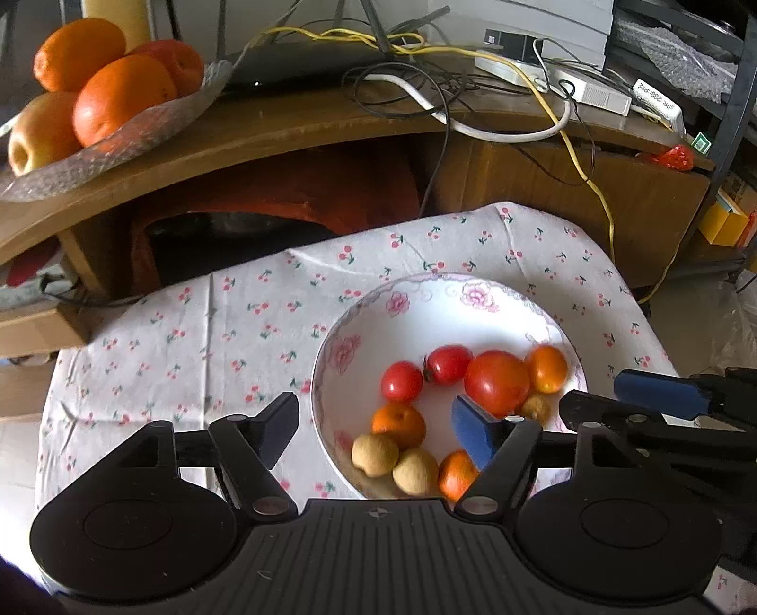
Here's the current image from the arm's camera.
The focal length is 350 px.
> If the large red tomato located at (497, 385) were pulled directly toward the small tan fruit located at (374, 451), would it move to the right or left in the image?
left
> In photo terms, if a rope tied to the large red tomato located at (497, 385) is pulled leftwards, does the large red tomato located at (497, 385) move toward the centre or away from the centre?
toward the centre
